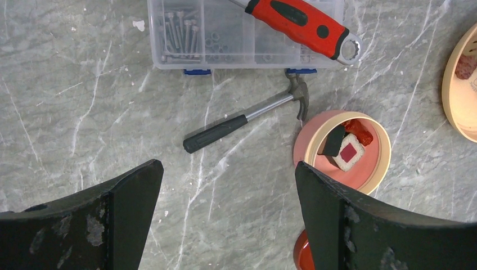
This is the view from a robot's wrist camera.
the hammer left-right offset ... left: 24 millimetres
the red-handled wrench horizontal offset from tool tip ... right: 55 millimetres
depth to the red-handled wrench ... 231 millimetres
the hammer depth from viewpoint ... 289 millimetres
